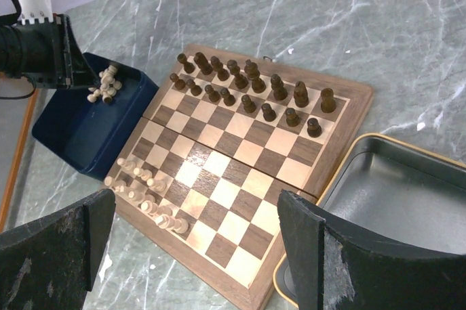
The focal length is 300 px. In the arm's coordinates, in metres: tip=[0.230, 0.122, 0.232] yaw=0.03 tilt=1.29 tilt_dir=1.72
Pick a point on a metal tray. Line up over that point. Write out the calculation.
Metal tray: pixel (410, 194)
Going straight down, the gripper lands at: (281, 246)
Error right in the picture ≈ 0.136 m
Error up in the picture ≈ 0.043 m
Picture right, in the arm's axes = (cos(yaw), sin(yaw)) = (cos(0.03), sin(0.03)) = (1.000, 0.030)
Picture up, in the arm's axes = (-sin(yaw), cos(yaw)) = (-0.030, 1.000)
Move = error right × picture right + error up × picture up = 0.136 × (1.000, 0.030) + 0.043 × (-0.030, 1.000) = (0.135, 0.047) m
Goal = tip + move = (0.230, 0.122) + (0.135, 0.047) = (0.365, 0.169) m
Length of the move = √(0.135² + 0.047²) = 0.143 m
Lined up to begin with (within 0.02 m)? 0.143 ≥ 0.02, so no
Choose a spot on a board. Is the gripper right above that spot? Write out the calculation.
Board: pixel (228, 157)
Going straight down, the gripper lands at: (281, 246)
Error right in the picture ≈ -0.052 m
Error up in the picture ≈ 0.110 m
Picture right, in the arm's axes = (cos(yaw), sin(yaw)) = (cos(0.03), sin(0.03)) = (1.000, 0.030)
Picture up, in the arm's axes = (-sin(yaw), cos(yaw)) = (-0.030, 1.000)
Move = error right × picture right + error up × picture up = -0.052 × (1.000, 0.030) + 0.110 × (-0.030, 1.000) = (-0.055, 0.108) m
Goal = tip + move = (0.230, 0.122) + (-0.055, 0.108) = (0.175, 0.230) m
Length of the move = √((-0.055)² + 0.108²) = 0.121 m
Lined up (within 0.02 m)? 0.121 ≥ 0.02, so no
